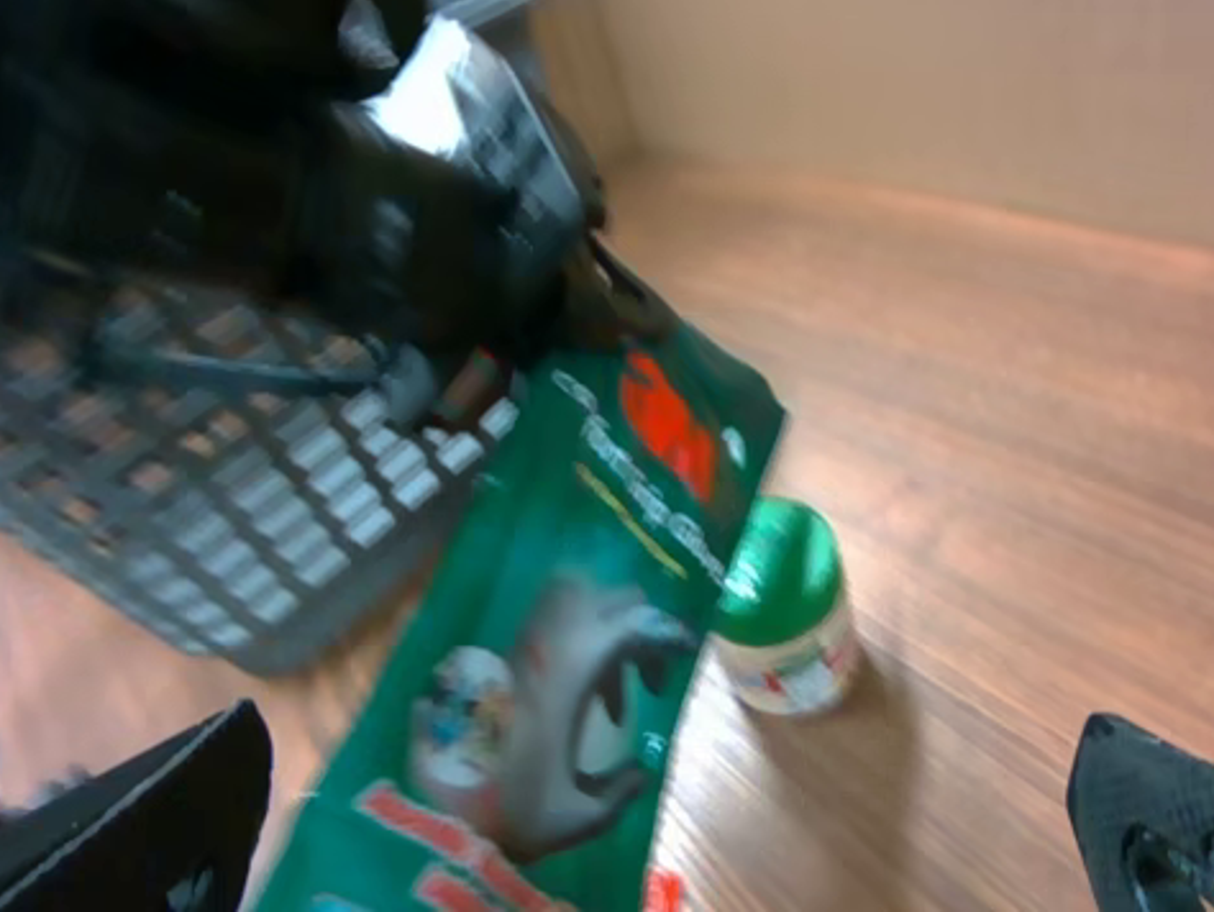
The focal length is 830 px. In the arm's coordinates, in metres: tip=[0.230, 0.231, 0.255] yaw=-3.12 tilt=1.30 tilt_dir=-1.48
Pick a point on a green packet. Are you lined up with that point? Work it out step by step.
Green packet: pixel (482, 805)
Going straight down, the gripper lands: below the image
Gap right in the image ≈ -0.075 m
Gap up in the image ≈ 0.050 m
Image right, in the arm's axes = (cos(yaw), sin(yaw)) = (cos(-3.12), sin(-3.12)) = (-1.000, -0.022)
Image up, in the arm's axes = (-sin(yaw), cos(yaw)) = (0.022, -1.000)
Move = gap right * image right + gap up * image up = -0.075 * (-1.000, -0.022) + 0.050 * (0.022, -1.000) = (0.076, -0.048) m
Goal = tip + move = (0.230, 0.231) + (0.076, -0.048) = (0.306, 0.183) m
Distance to move = sqrt(0.076^2 + (-0.048)^2) = 0.090 m
Lined up (within 0.02 m)? 0.090 >= 0.02, so no
